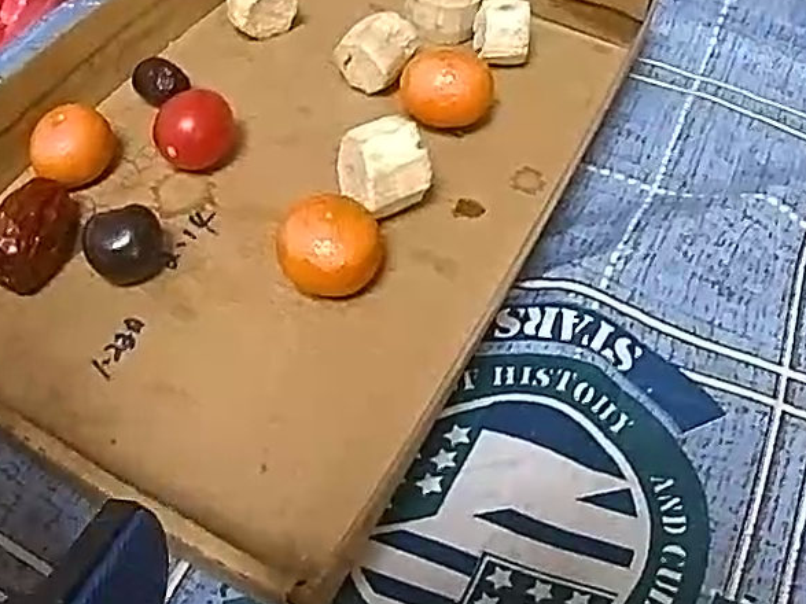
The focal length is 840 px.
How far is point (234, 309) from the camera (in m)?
0.262
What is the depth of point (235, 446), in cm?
23.1
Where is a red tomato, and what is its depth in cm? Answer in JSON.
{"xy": [199, 131], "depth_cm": 28.5}
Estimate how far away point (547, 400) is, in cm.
25.3
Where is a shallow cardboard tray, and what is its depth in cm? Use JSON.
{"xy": [260, 415], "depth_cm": 23.9}
